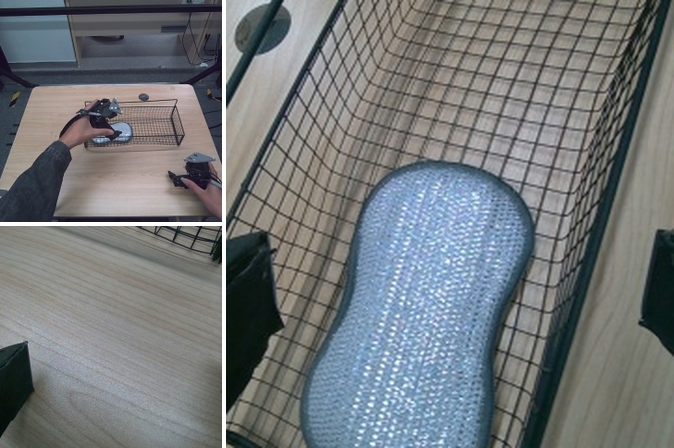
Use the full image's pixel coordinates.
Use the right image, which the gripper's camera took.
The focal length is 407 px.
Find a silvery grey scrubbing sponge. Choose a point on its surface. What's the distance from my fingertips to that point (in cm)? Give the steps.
Where the fingertips would meet: at (449, 250), depth ≈ 11.4 cm
Silvery grey scrubbing sponge: at (430, 309), depth ≈ 20.2 cm
Ahead = object depth − fingertip depth = 20.2 − 11.4 = 8.8 cm
Right of the fingertips ≈ -0.2 cm
Down from the fingertips ≈ 3.5 cm
Straight-line distance = √(ahead² + right² + down²) = √(8.8² + (-0.2)² + 3.5²) = 9.5 cm
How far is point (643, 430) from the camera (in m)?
0.19
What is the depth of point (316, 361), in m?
0.21
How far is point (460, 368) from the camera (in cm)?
19.1
